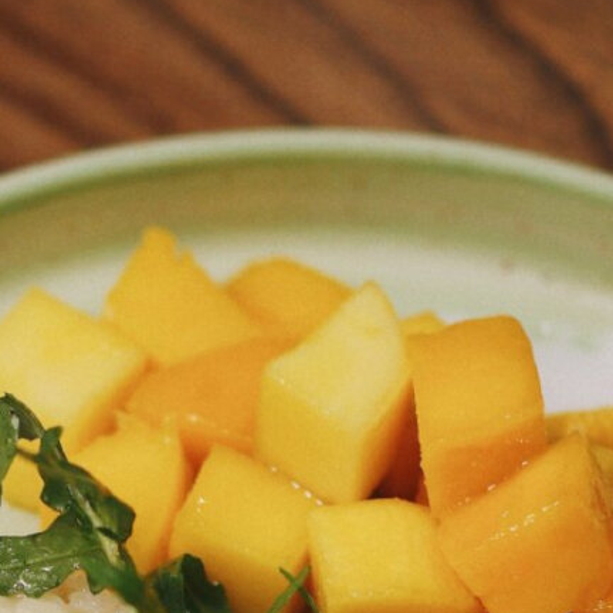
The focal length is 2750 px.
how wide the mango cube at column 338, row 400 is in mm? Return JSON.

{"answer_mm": 20}

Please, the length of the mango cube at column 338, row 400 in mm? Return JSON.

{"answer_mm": 28}

